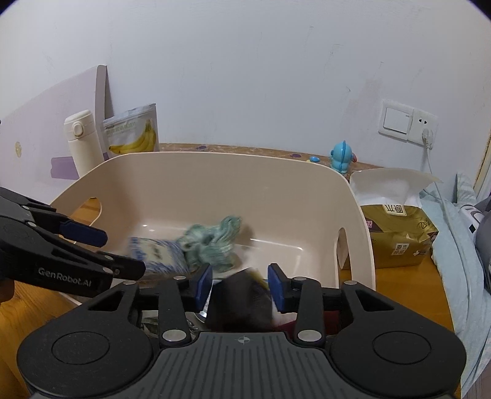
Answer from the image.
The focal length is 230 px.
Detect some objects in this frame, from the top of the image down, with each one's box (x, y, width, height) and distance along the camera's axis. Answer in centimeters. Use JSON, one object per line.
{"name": "white wall switch", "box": [379, 100, 35, 41], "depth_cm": 43.8}
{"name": "banana snack bag", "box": [102, 103, 57, 55], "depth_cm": 40.7}
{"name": "white wall switch", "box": [408, 109, 30, 36], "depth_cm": 40.9}
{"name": "white bottle", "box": [64, 110, 40, 68], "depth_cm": 32.1}
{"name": "white power plug", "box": [422, 128, 12, 21], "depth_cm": 42.2}
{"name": "blue toy figurine", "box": [331, 141, 26, 34], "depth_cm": 44.6}
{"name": "beige plastic bin", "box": [52, 152, 323, 137], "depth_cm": 27.0}
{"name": "green mesh cloth", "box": [177, 216, 64, 56], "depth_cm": 25.3}
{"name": "blue and white packet", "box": [129, 237, 61, 44], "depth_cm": 22.4}

